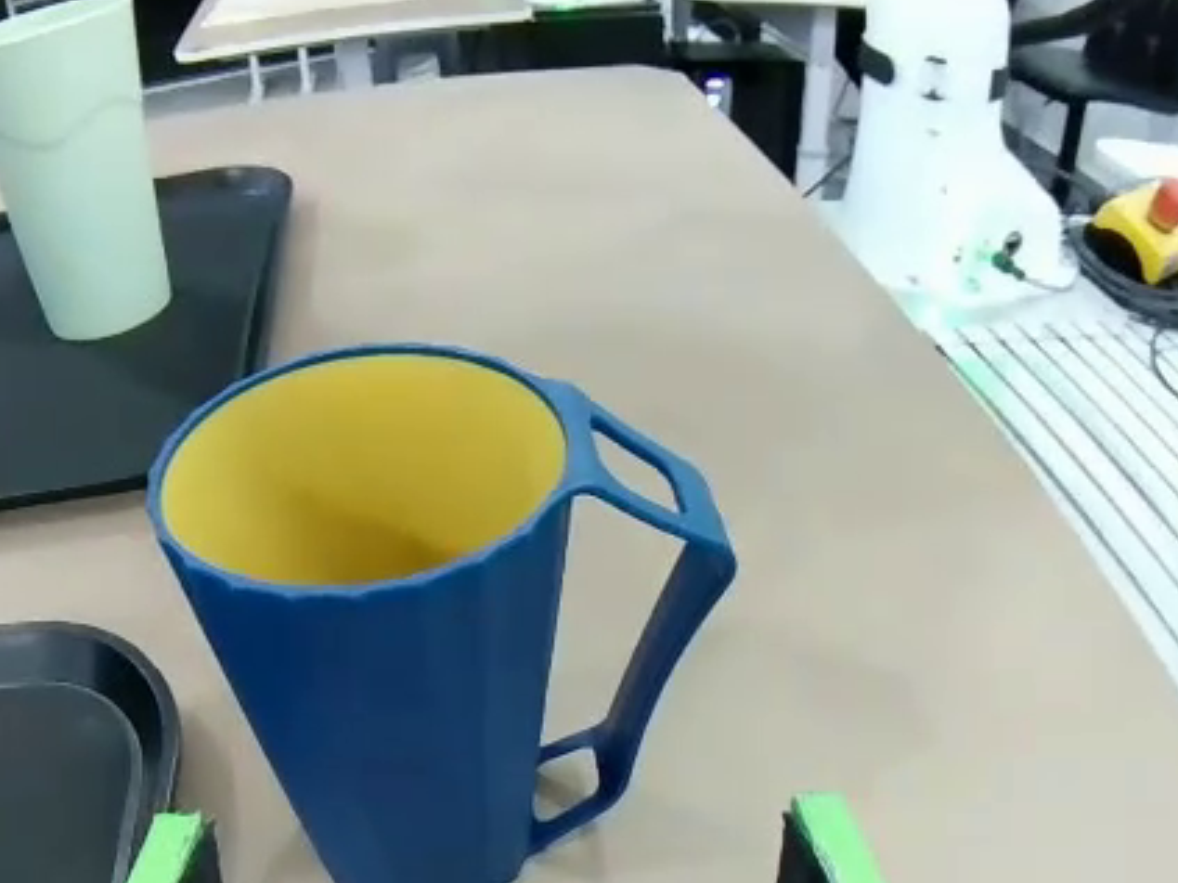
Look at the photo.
(1) Measuring x from the photo's centre, increasing to the left, is the mug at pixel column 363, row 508's horizontal error positive or negative?
A) negative B) positive
Solution: B
(2) If this photo is mirrored horizontally, which side of the handle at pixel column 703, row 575 will the mug be on, right or left?
A) right B) left
Solution: A
